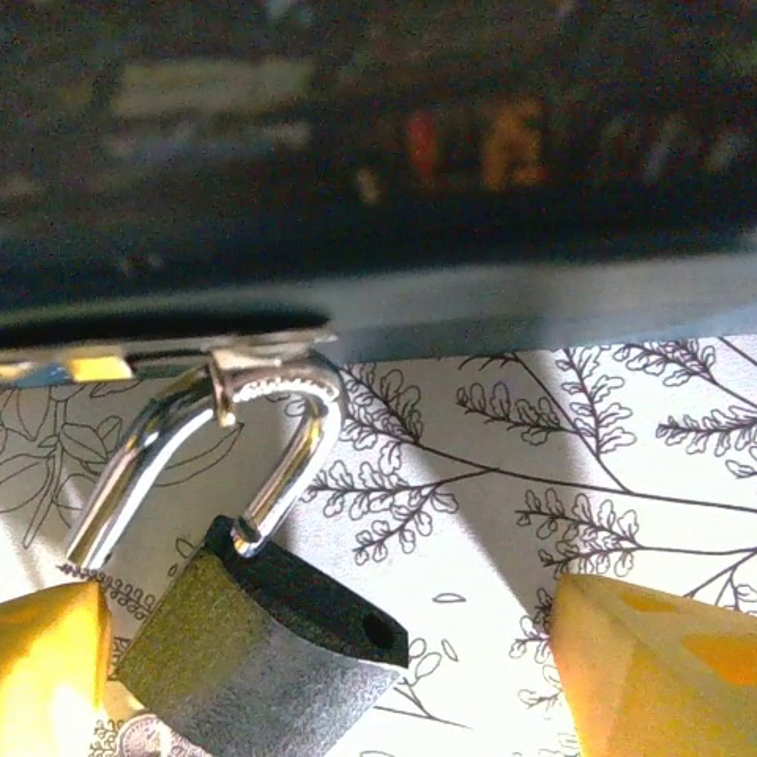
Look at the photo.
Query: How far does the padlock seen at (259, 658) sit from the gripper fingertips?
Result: Around 19 mm to the padlock seen at (259, 658).
